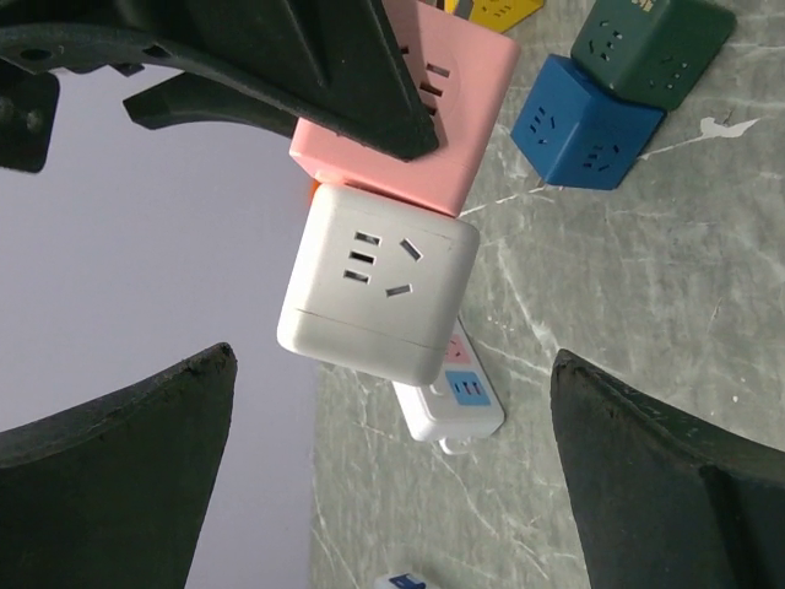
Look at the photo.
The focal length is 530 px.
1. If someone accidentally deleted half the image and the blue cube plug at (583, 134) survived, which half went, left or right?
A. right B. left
B
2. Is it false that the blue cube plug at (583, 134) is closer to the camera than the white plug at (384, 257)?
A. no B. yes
B
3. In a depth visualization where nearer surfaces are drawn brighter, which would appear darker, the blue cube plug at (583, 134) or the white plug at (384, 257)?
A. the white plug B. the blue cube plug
B
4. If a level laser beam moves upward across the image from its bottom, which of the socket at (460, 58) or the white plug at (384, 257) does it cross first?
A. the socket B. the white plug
B
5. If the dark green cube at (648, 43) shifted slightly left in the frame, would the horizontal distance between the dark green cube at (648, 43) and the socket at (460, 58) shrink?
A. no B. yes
B
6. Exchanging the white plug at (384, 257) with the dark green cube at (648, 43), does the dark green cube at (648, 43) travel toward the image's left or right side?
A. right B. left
B
